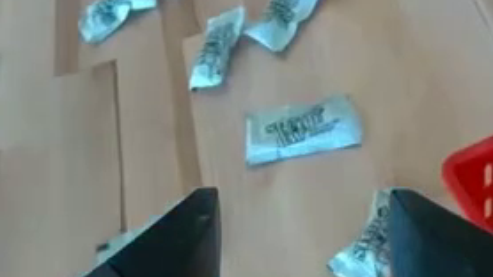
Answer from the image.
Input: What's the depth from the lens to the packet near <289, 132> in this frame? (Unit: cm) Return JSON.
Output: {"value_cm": 30.2}
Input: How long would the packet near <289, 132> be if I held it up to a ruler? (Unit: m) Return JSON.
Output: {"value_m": 0.060}
